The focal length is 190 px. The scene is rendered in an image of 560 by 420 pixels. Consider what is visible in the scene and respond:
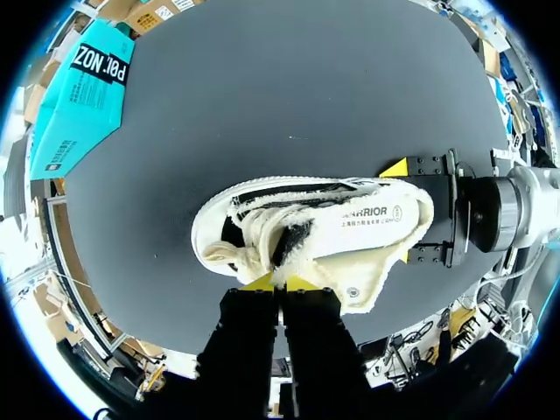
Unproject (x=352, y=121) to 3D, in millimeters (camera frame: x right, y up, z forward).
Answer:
(82, 98, 188)

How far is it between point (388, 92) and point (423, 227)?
174mm

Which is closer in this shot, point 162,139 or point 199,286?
point 162,139

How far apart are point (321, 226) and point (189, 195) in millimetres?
160

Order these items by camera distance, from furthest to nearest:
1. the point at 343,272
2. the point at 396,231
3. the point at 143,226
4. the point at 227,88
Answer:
the point at 143,226 > the point at 227,88 > the point at 396,231 > the point at 343,272

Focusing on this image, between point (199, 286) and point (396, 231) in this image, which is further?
point (199, 286)

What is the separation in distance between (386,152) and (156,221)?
1.036 ft

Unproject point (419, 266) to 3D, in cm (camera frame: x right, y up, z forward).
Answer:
(20.5, -9.1, 20.8)

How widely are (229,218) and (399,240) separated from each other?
0.583ft

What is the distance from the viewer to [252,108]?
19.2 cm

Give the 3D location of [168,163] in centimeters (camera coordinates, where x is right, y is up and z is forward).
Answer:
(-14.8, 5.5, 20.6)

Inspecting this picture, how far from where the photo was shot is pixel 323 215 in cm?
16.0

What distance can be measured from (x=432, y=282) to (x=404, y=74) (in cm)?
32.8

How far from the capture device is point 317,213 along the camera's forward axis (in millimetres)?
158

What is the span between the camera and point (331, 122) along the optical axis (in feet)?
0.624

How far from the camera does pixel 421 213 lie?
163mm

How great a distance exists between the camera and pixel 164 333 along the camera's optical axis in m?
0.251

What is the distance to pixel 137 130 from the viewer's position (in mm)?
201

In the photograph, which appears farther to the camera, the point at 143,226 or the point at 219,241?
the point at 143,226

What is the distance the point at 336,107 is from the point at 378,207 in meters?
0.123

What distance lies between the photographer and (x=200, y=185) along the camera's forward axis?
0.679ft

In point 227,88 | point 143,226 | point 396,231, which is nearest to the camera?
point 396,231

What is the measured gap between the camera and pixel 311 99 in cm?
18.7
